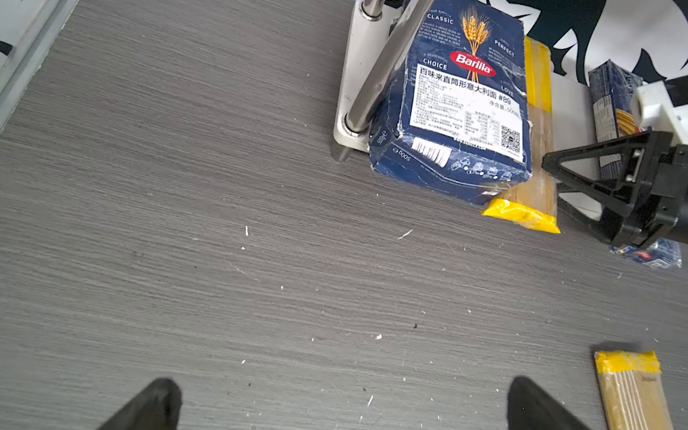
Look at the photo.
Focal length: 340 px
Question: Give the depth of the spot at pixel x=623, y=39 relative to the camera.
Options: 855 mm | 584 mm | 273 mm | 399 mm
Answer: 584 mm

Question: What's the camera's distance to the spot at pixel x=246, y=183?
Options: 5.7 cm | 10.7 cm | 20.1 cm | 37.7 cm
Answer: 37.7 cm

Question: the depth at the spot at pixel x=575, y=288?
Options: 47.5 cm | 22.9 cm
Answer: 47.5 cm

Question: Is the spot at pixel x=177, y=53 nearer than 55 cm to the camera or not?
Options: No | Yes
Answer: Yes

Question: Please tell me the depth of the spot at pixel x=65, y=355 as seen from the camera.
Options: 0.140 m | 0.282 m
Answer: 0.282 m

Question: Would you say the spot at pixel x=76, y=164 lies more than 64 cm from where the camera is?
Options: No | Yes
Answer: No

